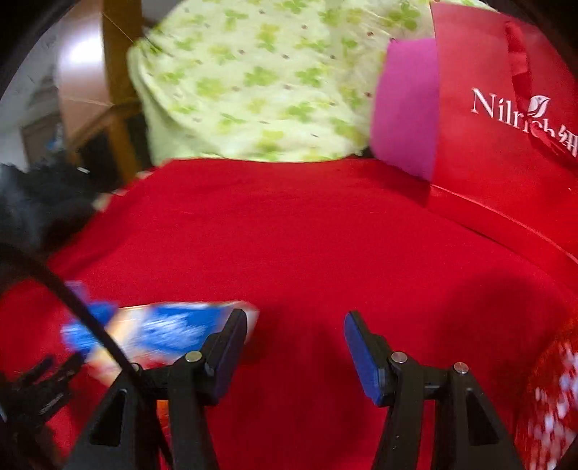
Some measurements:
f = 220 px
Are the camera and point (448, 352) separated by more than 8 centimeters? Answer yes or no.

yes

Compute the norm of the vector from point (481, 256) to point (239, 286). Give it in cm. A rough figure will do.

around 29 centimeters

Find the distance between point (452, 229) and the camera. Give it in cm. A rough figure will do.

around 24 centimeters

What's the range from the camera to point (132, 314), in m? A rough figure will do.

around 0.17 meters

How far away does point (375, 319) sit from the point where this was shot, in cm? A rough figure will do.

around 18 centimeters

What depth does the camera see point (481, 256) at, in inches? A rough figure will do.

around 8 inches

